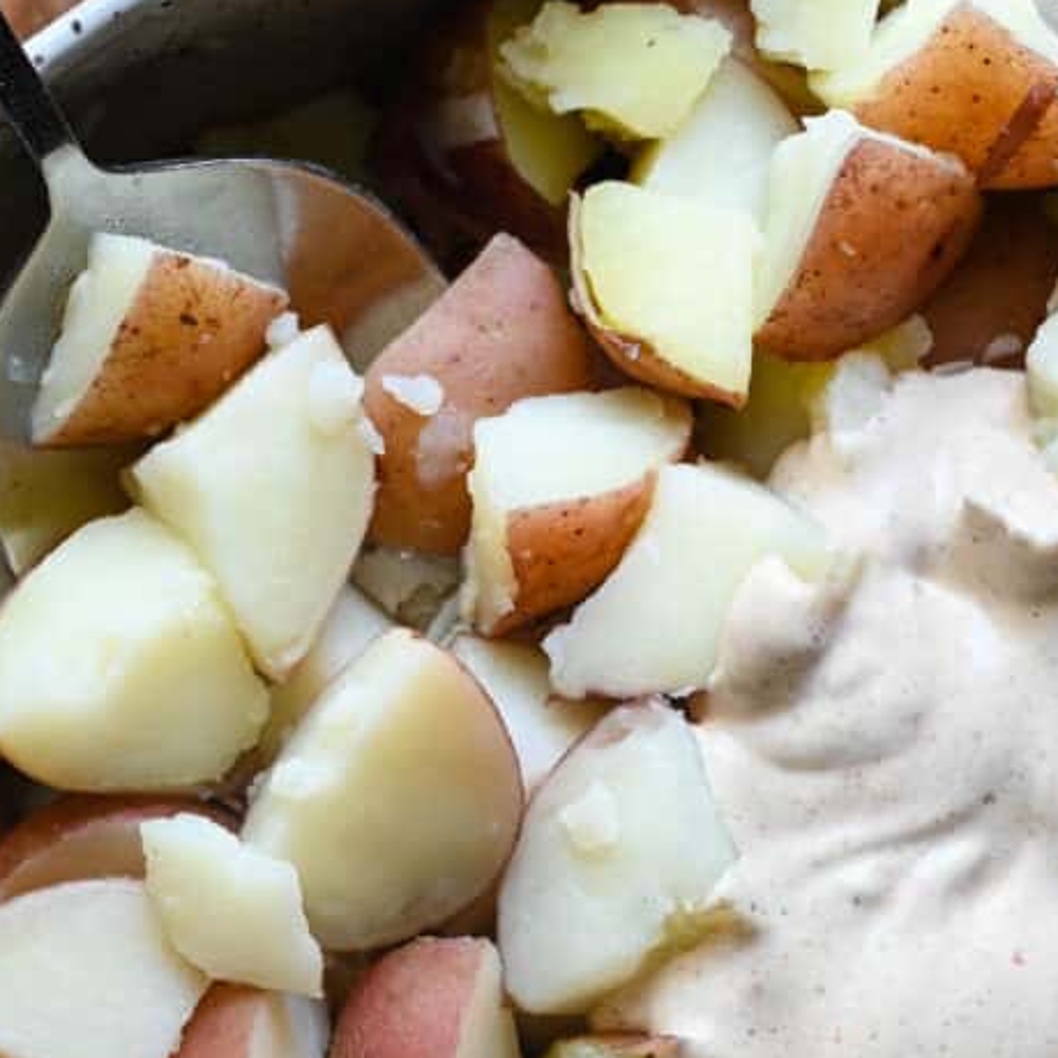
(1) I'd like to know the width of the boiled potato piece at pixel (273, 494). Use meters. Leave out the unit.
Solution: 0.032
(2) Tell me the distance between the camera and the boiled potato piece at pixel (273, 494). Use meters. Leave out the unit.
Solution: 0.530
(3) What's the z-distance of the spoon bowl at pixel (178, 217) from the camera, in meters? Leave out the unit.
Solution: 0.534
